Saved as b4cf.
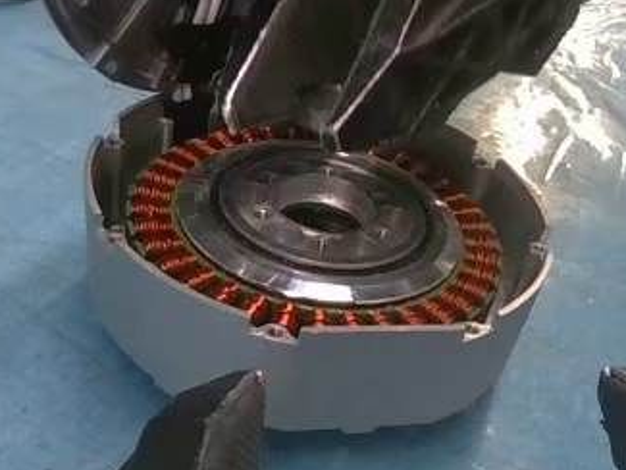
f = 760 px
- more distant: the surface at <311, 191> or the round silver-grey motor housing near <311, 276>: The surface at <311, 191>
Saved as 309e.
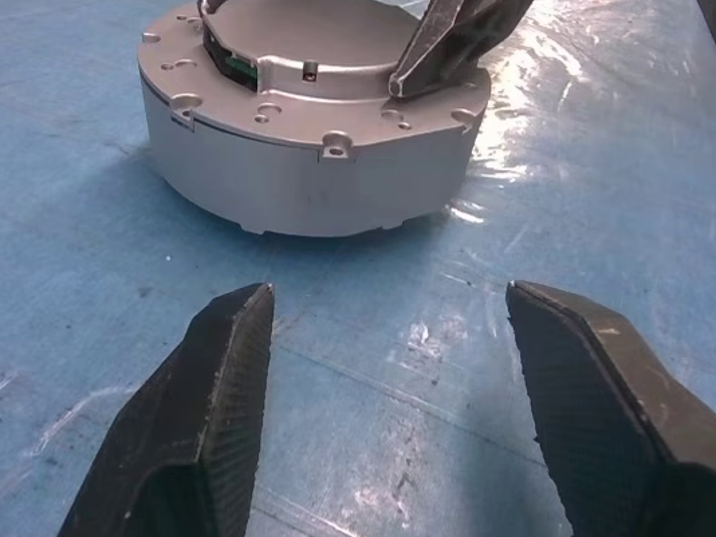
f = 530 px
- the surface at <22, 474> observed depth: 9 cm
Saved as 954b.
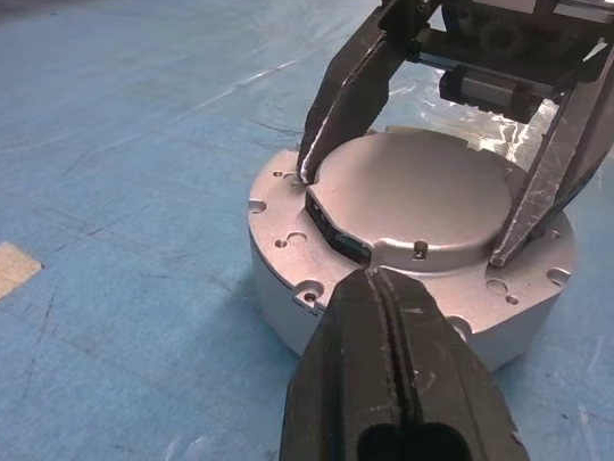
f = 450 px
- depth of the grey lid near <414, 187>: 13 cm
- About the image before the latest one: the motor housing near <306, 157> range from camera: 11 cm
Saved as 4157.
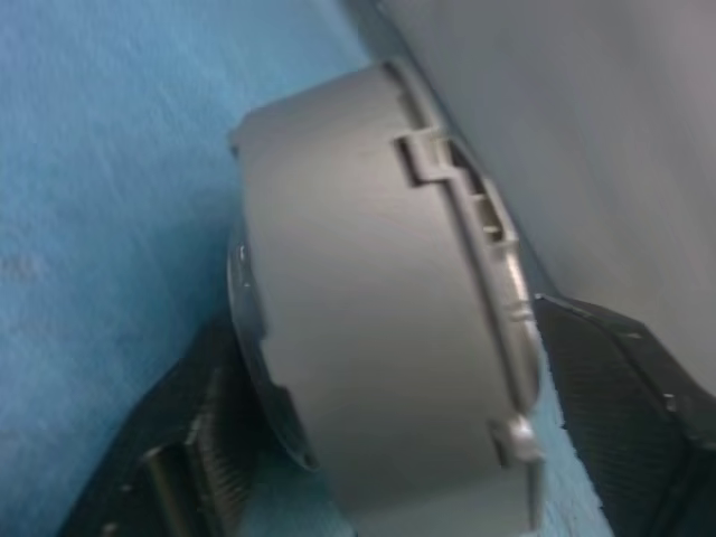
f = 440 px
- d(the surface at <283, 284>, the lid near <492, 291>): 3 cm
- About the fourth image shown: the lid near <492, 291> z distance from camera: 7 cm
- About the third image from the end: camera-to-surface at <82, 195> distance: 14 cm
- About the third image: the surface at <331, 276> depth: 11 cm
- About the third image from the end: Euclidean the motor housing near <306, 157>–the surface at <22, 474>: 8 cm
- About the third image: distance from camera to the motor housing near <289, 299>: 11 cm
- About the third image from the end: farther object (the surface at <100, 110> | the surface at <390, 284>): The surface at <100, 110>
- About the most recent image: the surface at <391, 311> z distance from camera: 7 cm
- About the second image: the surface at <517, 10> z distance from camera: 13 cm
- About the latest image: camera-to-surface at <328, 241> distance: 7 cm
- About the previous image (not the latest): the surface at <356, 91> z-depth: 14 cm
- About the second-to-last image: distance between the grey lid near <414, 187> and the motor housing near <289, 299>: 5 cm
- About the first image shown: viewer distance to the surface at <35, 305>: 16 cm
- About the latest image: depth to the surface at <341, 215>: 7 cm
